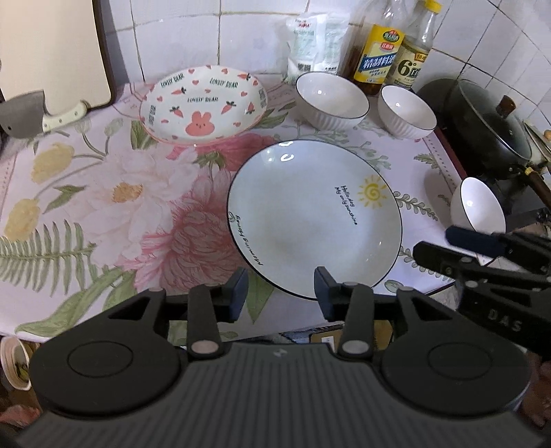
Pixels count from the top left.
the surface at x=381, y=141 range from camera: 42 centimeters
the surface at x=324, y=27 distance to camera: 36 centimeters
the surface at x=97, y=51 depth value: 28 centimeters
the surface at x=381, y=121 depth from viewpoint: 44 centimeters
the surface at x=137, y=208 camera range: 30 centimeters
